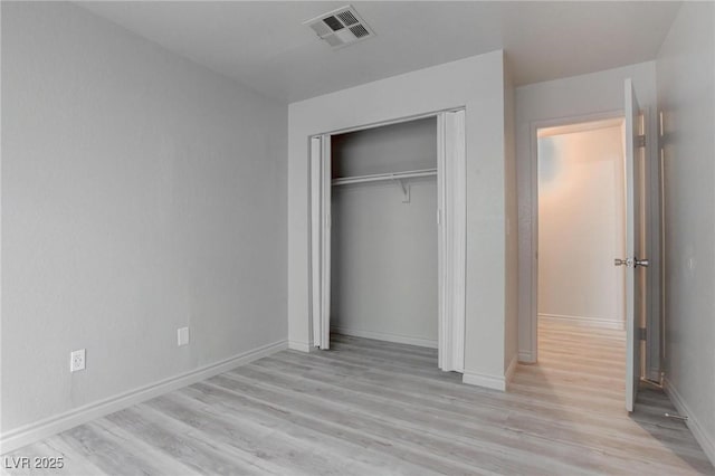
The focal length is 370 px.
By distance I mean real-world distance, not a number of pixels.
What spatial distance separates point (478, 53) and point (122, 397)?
342cm

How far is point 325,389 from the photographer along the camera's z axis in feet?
8.85

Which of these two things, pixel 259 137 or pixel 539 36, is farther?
pixel 259 137

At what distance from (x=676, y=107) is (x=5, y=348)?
4102 millimetres

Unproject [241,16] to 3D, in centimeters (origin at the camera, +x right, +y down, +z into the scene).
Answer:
(-72, -138, 231)

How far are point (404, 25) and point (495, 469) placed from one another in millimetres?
2575

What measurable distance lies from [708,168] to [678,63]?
0.91 m

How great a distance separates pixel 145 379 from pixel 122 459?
2.57 ft

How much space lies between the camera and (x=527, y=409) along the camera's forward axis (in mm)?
2350

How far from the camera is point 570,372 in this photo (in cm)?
301

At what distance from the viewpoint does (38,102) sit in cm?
202

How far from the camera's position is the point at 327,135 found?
11.9ft

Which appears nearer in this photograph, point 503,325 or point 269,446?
point 269,446

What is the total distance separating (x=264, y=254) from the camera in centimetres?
349

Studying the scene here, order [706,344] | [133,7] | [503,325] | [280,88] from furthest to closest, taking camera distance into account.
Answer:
[280,88]
[503,325]
[133,7]
[706,344]

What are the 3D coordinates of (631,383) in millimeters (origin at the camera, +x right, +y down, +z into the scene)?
(1641, 872, 2225)

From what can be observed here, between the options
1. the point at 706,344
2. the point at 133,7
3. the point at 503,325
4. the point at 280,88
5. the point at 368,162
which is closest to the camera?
the point at 706,344

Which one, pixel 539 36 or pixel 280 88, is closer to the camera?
pixel 539 36

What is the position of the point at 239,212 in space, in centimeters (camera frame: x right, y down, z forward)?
(-103, -22, 325)

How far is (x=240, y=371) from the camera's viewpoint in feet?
10.1

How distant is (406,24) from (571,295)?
3.97 meters

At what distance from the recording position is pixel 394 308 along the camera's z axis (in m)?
3.98

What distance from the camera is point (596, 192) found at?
4.62 metres
